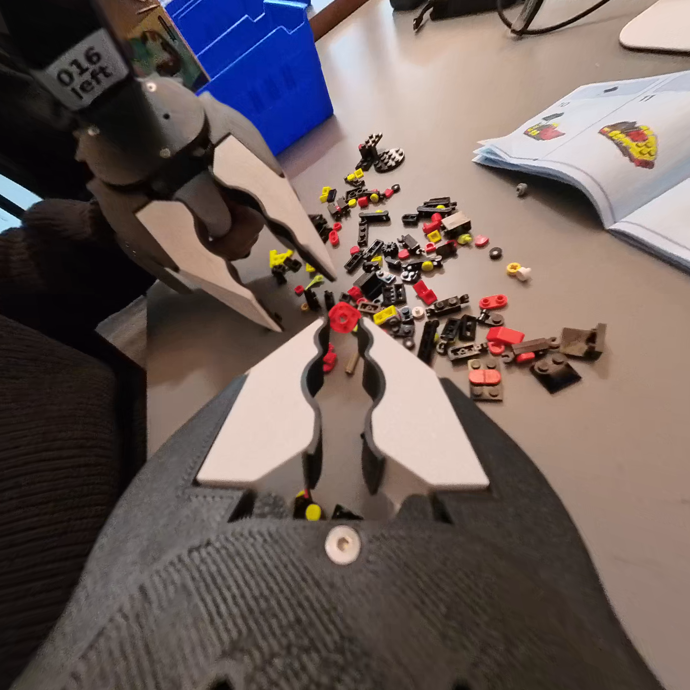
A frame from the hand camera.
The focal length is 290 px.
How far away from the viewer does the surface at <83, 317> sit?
Close to 317 mm.

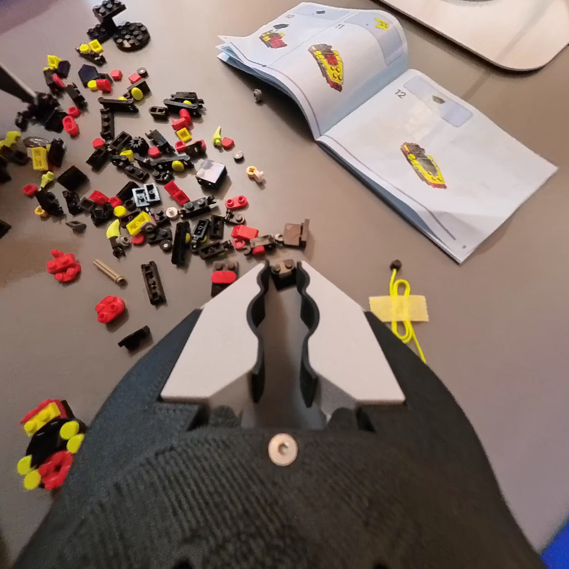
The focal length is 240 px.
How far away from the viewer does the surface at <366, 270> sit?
Close to 155 mm.

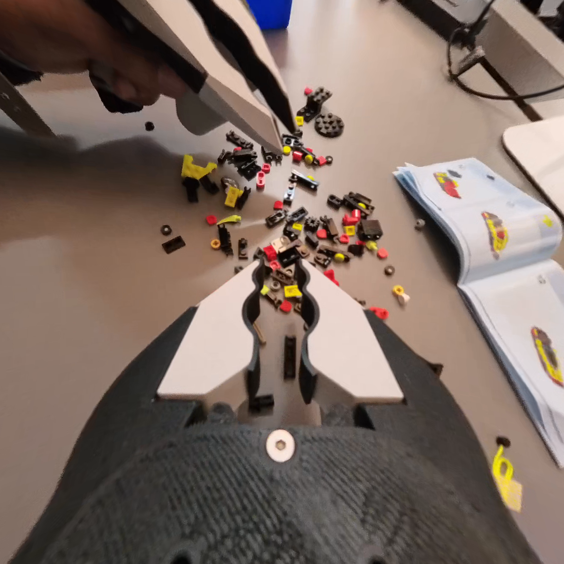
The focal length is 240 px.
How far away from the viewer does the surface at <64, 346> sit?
Close to 159 mm.

